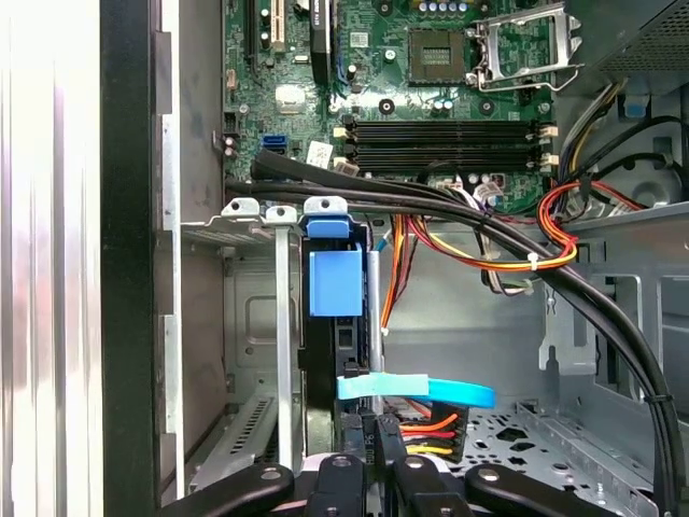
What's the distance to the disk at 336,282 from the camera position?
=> 17.1 centimetres
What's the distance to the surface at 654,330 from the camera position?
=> 21.8 centimetres
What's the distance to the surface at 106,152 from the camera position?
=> 15.3 centimetres
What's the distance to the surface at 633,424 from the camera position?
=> 24.0 centimetres
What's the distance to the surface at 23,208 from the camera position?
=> 32.5 centimetres
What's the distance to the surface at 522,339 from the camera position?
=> 33.0 centimetres
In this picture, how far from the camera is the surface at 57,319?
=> 32.5 centimetres
